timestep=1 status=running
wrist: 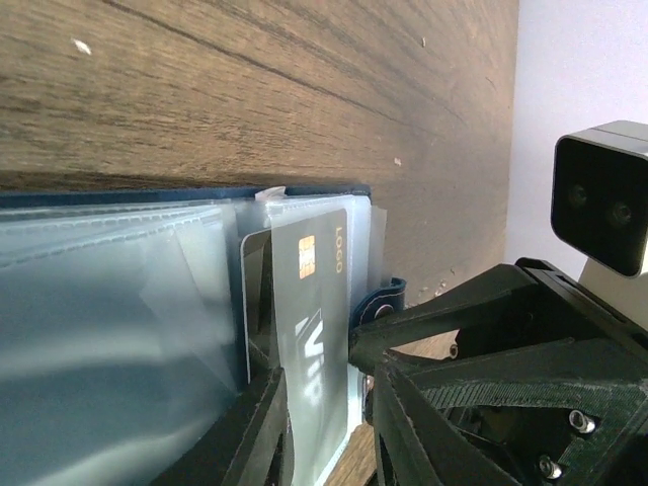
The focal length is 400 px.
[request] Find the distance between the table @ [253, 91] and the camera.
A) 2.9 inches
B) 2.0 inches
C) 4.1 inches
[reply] C
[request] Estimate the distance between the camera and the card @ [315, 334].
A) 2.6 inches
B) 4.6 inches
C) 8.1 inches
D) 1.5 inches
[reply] B
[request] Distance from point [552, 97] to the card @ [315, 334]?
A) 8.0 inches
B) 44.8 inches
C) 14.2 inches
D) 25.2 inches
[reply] D
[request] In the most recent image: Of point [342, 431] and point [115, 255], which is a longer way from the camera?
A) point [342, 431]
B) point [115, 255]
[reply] A
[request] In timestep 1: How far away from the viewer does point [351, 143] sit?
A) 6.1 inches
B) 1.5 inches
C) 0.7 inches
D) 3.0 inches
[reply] A
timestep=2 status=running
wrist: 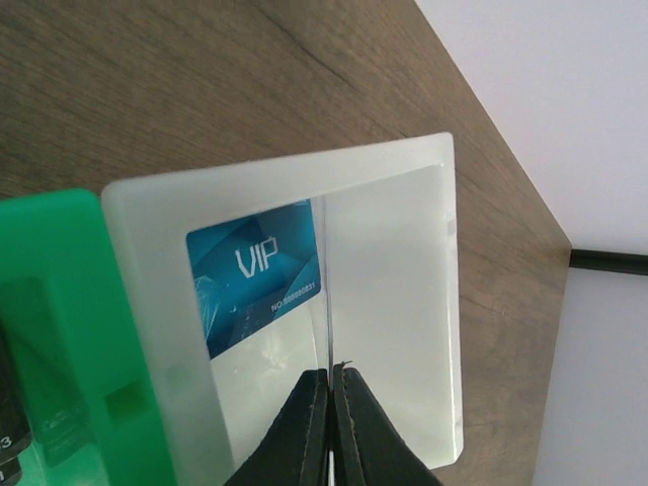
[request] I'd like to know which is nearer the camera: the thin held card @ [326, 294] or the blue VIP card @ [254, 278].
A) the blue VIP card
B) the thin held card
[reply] A
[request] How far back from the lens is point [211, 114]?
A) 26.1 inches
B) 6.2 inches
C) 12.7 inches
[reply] B
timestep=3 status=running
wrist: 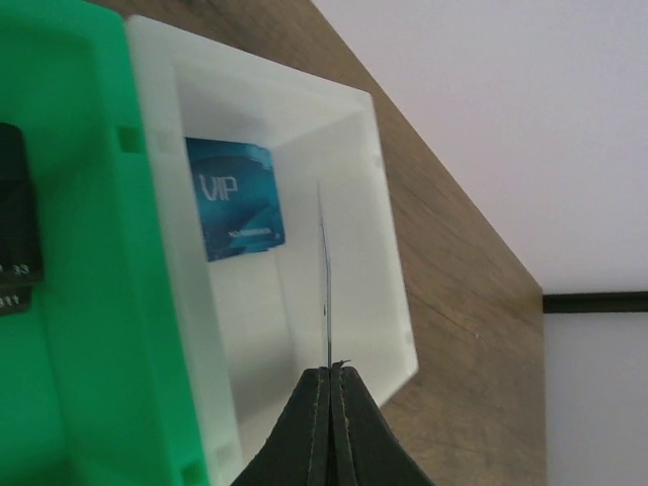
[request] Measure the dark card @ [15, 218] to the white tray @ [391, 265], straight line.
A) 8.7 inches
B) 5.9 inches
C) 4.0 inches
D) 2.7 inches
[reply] B
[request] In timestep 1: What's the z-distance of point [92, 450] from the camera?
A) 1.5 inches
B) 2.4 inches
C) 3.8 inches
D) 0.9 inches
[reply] B
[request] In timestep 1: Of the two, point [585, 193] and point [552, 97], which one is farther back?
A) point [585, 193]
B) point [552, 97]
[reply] B
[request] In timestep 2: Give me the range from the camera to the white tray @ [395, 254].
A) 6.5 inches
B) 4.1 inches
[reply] A
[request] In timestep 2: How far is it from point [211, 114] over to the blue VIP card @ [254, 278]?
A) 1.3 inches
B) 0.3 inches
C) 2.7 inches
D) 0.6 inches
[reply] C
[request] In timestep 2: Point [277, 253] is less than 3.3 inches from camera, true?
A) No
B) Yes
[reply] A
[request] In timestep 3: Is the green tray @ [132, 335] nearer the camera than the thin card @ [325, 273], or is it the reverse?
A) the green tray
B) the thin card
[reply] A
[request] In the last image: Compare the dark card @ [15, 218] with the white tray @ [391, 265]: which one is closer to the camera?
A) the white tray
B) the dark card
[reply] B
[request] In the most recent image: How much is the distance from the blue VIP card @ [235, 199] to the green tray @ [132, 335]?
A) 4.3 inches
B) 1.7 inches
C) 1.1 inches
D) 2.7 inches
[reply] A
